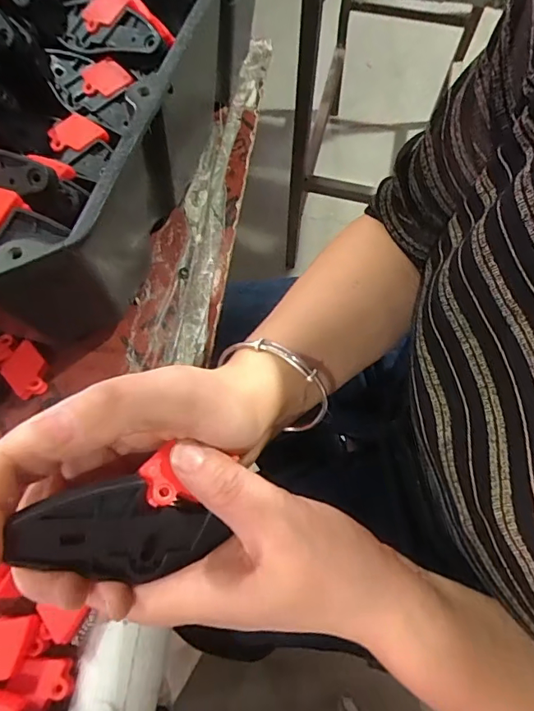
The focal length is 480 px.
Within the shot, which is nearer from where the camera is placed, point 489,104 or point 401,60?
point 489,104

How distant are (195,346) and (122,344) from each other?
0.192 feet

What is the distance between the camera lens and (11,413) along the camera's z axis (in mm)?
353

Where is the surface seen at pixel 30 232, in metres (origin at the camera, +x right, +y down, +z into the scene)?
(-0.135, -0.070, 0.273)

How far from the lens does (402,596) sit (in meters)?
0.200

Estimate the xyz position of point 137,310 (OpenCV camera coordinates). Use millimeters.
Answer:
(-105, -36, 389)

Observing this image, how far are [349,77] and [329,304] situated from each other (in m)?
1.360

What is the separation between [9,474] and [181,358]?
19.5 cm

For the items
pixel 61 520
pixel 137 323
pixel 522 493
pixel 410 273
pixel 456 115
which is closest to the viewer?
pixel 61 520

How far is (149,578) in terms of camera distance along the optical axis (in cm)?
19.9

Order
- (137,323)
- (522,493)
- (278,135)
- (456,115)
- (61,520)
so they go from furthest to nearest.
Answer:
(278,135), (137,323), (456,115), (522,493), (61,520)

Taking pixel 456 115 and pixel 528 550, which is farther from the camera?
pixel 456 115

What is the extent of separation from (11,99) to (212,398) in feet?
1.100

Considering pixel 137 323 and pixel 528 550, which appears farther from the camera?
pixel 137 323

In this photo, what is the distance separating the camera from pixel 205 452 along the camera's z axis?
20.5 cm

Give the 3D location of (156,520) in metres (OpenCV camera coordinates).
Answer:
(-0.047, 0.069, 0.202)

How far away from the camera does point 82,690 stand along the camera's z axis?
0.906 ft

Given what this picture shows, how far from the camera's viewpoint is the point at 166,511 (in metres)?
0.203

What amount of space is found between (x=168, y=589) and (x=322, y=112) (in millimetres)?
1260

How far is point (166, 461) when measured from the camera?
206mm

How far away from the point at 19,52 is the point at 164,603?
422mm

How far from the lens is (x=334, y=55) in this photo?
1234mm

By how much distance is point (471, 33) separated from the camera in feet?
3.772
